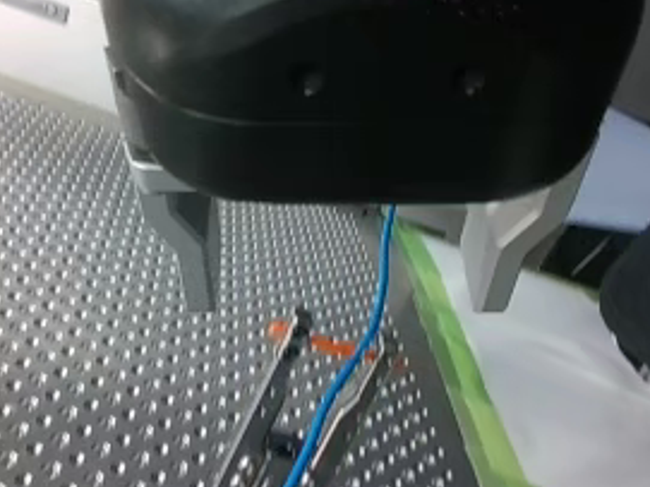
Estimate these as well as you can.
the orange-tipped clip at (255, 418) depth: 8.0 inches
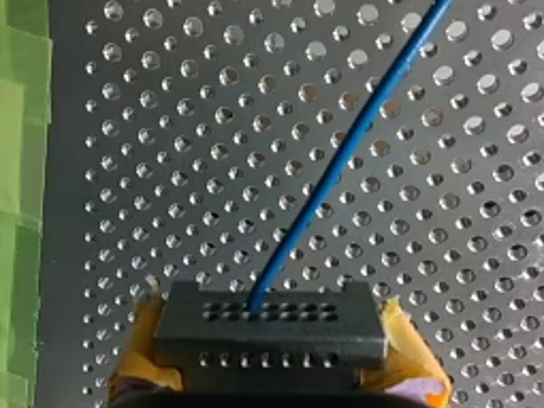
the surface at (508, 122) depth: 12.0 inches
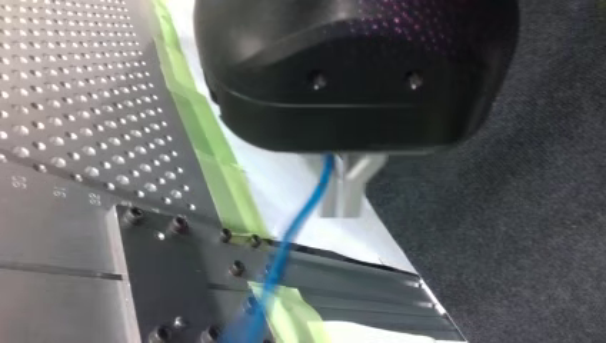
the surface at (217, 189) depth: 14.2 inches
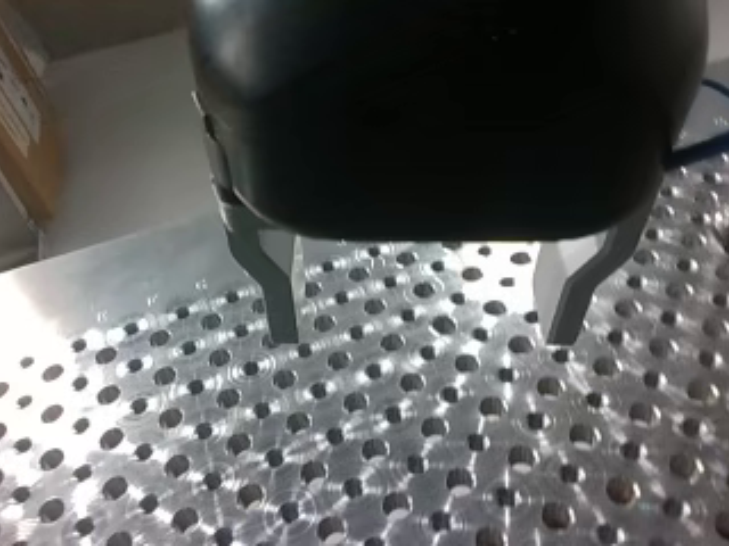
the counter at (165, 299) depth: 11.0 inches
